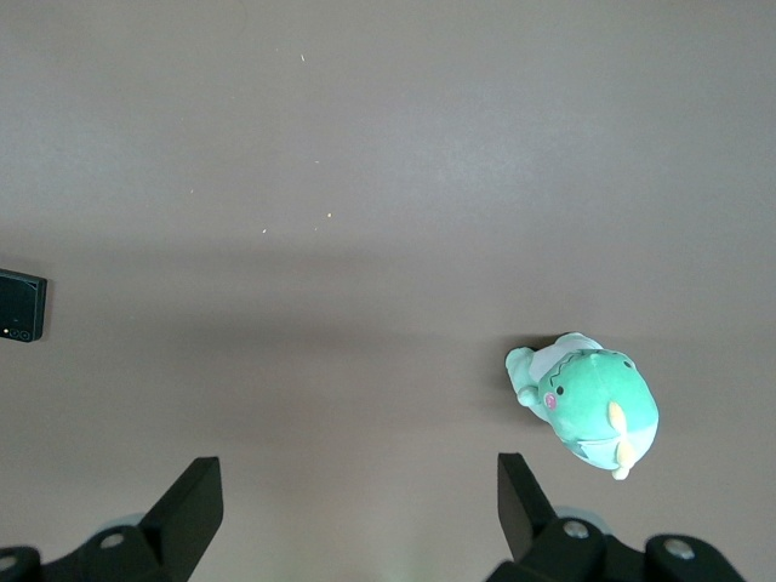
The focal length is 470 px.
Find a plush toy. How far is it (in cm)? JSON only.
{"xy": [580, 387], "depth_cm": 43.1}
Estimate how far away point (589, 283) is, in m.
0.57
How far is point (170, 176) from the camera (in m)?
0.56
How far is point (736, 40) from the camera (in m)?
0.52
